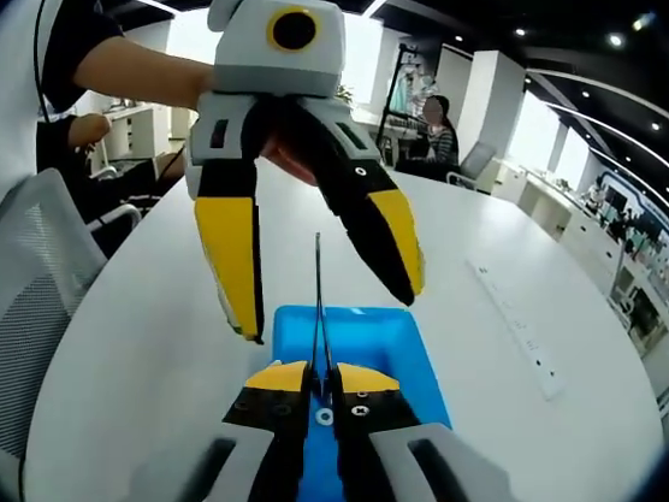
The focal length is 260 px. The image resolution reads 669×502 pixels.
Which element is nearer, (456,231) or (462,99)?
(456,231)

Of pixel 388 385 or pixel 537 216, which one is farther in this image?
pixel 537 216

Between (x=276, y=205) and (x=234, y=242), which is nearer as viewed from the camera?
(x=234, y=242)

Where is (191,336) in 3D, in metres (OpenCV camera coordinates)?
(-0.136, 0.083, 0.207)

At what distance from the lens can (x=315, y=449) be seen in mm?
149

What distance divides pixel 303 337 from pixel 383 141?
7.539ft

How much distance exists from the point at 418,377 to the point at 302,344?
0.350 feet

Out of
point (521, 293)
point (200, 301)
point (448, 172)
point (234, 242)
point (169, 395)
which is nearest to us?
point (234, 242)

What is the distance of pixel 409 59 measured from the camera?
1.443m

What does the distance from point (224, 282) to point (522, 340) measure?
38.8 cm

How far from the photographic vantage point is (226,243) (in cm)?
8.3

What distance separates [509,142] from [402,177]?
4154 millimetres

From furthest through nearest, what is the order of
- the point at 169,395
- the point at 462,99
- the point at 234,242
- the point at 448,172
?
the point at 462,99
the point at 448,172
the point at 169,395
the point at 234,242

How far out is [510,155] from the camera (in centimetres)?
371.8

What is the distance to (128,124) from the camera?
89.38 inches

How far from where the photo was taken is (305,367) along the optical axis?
0.104 meters

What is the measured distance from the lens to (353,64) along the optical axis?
3.319 m

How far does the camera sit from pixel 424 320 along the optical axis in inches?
11.29

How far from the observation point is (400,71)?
1532 mm

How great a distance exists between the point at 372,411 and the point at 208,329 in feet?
0.665

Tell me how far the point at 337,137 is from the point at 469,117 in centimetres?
454.2

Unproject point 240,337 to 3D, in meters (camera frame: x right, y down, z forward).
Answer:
(-0.090, 0.083, 0.222)

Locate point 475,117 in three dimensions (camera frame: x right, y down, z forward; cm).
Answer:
(232.2, -215.4, 325.3)
